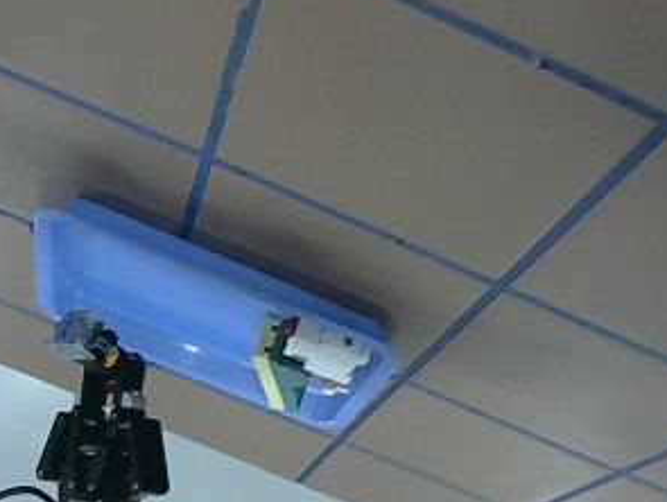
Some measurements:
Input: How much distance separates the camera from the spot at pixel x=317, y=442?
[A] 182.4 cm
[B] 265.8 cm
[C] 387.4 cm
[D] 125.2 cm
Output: D
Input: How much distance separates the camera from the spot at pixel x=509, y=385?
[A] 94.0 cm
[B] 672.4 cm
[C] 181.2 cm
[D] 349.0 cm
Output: A
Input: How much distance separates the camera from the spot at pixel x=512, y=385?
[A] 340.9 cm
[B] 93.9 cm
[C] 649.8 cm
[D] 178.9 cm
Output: B
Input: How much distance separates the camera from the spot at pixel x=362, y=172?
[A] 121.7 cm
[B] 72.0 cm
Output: B
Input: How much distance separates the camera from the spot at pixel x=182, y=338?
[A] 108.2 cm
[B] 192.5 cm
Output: A
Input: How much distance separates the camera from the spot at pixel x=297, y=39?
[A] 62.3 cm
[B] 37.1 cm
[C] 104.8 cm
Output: A
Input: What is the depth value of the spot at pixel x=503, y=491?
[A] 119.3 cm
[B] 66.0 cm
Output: A
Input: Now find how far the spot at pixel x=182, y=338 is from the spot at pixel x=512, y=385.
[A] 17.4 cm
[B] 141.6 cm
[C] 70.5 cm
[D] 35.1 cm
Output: D
